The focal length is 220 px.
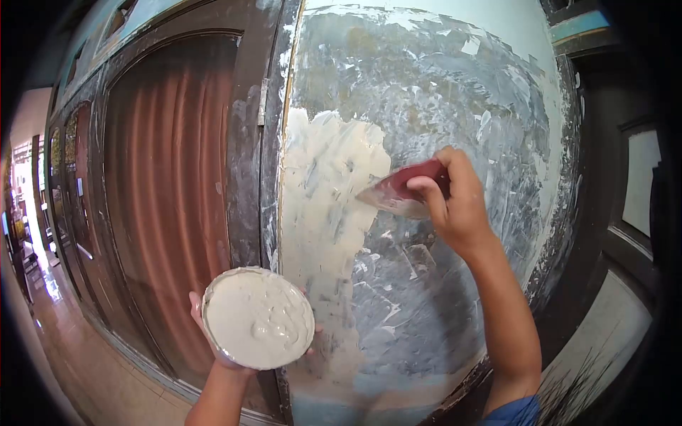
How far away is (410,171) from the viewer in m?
0.219

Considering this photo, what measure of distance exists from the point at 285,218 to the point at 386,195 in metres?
0.182

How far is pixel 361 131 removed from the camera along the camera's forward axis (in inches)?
12.32

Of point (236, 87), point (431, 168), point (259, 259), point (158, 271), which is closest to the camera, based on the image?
point (431, 168)

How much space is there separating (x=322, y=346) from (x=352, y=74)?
554 millimetres

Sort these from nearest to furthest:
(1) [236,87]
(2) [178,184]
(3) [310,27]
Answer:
(3) [310,27], (1) [236,87], (2) [178,184]

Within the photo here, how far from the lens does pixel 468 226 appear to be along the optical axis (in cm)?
19.8

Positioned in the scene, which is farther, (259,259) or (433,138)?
(259,259)

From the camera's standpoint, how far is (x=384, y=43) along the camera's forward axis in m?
0.261

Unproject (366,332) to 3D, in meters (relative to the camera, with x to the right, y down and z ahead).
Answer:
(0.073, 0.251, 0.425)

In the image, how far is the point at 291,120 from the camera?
0.317 m

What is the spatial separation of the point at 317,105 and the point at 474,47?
1.025 ft

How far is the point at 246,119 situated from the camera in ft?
1.077

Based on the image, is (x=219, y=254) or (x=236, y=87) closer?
(x=236, y=87)

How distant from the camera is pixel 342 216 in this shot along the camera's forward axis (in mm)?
356

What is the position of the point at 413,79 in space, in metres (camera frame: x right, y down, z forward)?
(0.127, -0.216, 0.277)

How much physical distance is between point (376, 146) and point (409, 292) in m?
0.276

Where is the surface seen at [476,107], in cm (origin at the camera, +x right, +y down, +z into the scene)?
(24.4, -18.4, 27.5)

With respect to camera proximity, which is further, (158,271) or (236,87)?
(158,271)

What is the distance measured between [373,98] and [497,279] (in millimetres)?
305

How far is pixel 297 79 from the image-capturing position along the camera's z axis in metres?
0.295

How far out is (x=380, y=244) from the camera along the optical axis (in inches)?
14.25

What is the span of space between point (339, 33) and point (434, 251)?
41.3 centimetres
